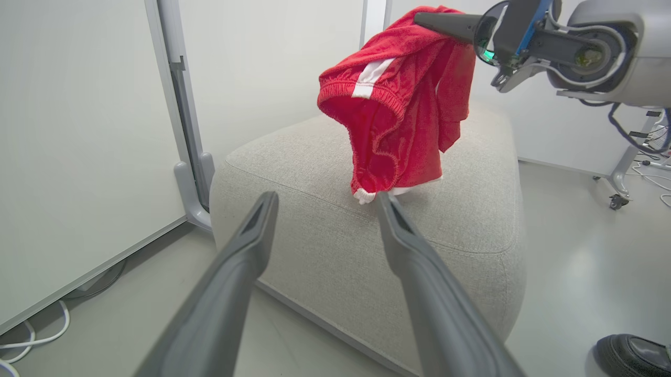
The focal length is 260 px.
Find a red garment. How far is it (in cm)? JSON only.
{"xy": [398, 121], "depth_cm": 26.6}
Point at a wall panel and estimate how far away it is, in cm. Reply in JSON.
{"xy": [78, 156], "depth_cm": 48.4}
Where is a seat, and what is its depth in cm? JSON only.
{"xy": [324, 246], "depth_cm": 37.6}
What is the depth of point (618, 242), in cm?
83.2
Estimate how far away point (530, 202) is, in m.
1.022
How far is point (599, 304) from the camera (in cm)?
61.6
